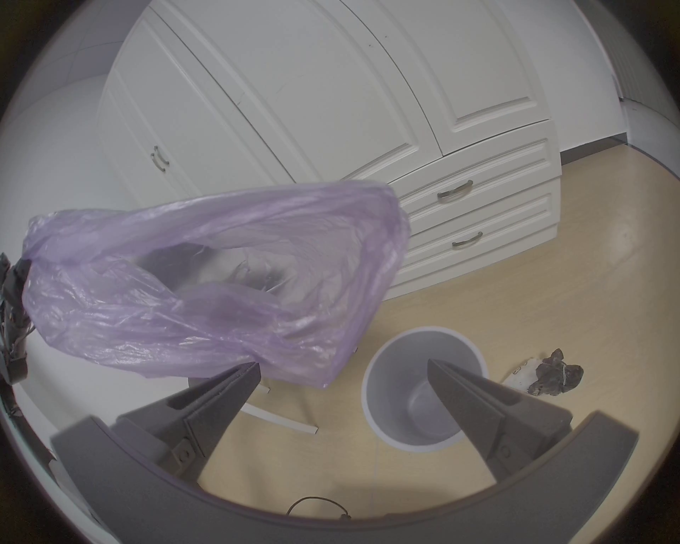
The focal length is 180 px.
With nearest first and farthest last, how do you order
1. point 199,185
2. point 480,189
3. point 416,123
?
1. point 416,123
2. point 480,189
3. point 199,185

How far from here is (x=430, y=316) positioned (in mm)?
608

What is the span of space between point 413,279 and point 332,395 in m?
0.533

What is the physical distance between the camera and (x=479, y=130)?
1.062 ft

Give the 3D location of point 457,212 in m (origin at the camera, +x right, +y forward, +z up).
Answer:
(0.352, 0.477, 0.178)

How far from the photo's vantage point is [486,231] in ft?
1.629

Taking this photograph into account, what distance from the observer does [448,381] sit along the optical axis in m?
0.075

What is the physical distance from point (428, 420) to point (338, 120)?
0.811m

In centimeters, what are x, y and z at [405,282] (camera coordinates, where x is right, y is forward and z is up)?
(26.1, 70.7, -4.2)

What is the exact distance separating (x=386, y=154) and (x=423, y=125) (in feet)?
0.401

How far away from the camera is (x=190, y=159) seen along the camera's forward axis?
472 mm

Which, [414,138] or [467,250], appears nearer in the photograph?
[414,138]

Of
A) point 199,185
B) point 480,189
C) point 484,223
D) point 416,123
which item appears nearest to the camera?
point 416,123

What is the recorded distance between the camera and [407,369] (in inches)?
15.85

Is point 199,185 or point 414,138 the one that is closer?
point 414,138

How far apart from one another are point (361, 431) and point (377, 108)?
2.892 feet

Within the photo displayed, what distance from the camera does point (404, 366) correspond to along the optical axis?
1.296ft

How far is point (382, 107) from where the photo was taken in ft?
1.140

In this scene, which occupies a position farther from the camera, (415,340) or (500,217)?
(500,217)

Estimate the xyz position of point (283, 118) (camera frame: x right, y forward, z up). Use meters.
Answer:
(-0.149, 0.389, 0.410)

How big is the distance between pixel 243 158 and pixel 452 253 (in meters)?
0.754

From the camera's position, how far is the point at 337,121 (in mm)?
386

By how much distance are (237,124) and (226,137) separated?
0.191ft
